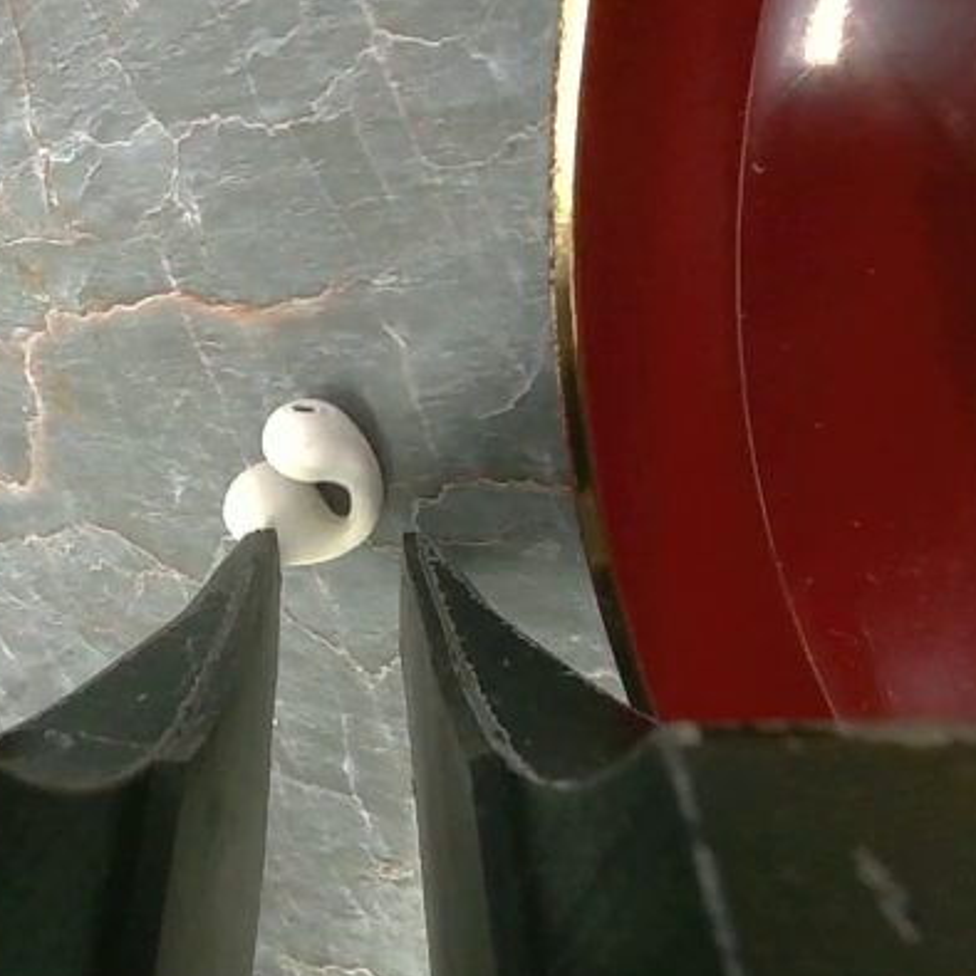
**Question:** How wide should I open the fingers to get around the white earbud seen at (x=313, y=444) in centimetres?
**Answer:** 2.0 cm

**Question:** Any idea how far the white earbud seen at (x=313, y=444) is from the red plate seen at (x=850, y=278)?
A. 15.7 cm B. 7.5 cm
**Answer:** B.

